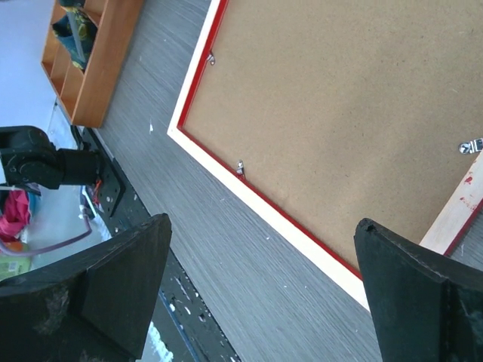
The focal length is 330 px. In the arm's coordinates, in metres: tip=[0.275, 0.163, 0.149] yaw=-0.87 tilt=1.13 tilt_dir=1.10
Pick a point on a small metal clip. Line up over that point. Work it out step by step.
Small metal clip: pixel (470, 147)
Spot straight below the gripper: (372, 222)
Gap right in the image ≈ 0.070 m
Gap up in the image ≈ 0.048 m
Image right, in the arm's axes = (cos(yaw), sin(yaw)) = (cos(-0.87), sin(-0.87)) = (0.645, -0.764)
Image up, in the arm's axes = (-sin(yaw), cos(yaw)) = (0.764, 0.645)
Move = gap right × image right + gap up × image up = 0.070 × (0.645, -0.764) + 0.048 × (0.764, 0.645) = (0.082, -0.023) m
Goal = tip + move = (0.275, 0.163) + (0.082, -0.023) = (0.357, 0.140) m
Length of the move = √(0.082² + (-0.023)²) = 0.085 m
Lined up before the move (within 0.02 m)? 0.085 ≥ 0.02, so no
